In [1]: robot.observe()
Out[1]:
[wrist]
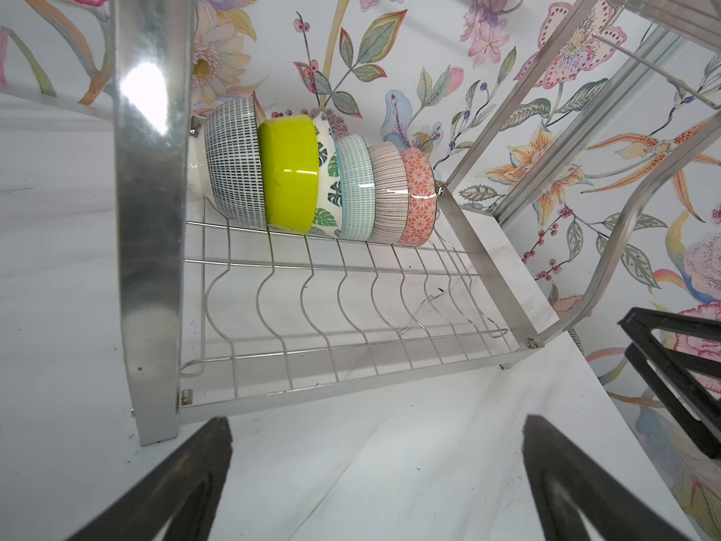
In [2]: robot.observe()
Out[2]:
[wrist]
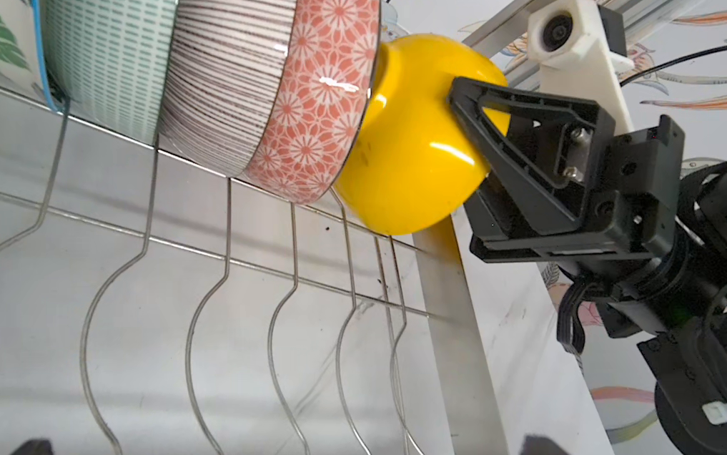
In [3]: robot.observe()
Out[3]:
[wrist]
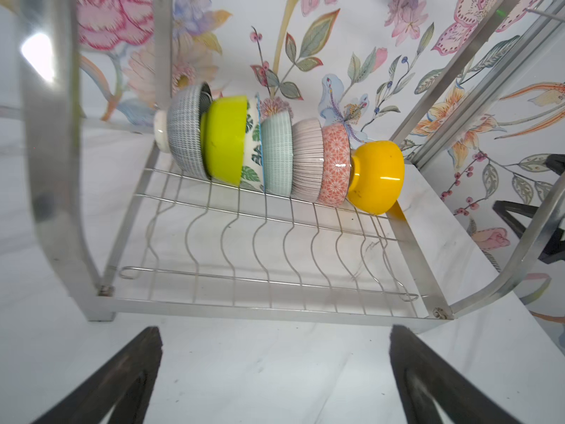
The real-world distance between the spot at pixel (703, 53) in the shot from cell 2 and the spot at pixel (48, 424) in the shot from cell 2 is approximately 63 cm.
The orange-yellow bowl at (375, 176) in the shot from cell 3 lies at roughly 34 cm from the camera.
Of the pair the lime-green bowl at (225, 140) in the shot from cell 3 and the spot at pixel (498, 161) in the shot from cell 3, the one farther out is the spot at pixel (498, 161) in the shot from cell 3.
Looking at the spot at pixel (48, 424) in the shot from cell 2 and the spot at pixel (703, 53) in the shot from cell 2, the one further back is the spot at pixel (703, 53) in the shot from cell 2.
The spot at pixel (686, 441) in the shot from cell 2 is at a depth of 26 cm.
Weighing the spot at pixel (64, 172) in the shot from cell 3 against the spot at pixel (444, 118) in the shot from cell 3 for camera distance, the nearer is the spot at pixel (64, 172) in the shot from cell 3.
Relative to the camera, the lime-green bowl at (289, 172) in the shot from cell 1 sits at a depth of 27 cm.
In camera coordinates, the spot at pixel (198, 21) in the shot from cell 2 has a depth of 15 cm.
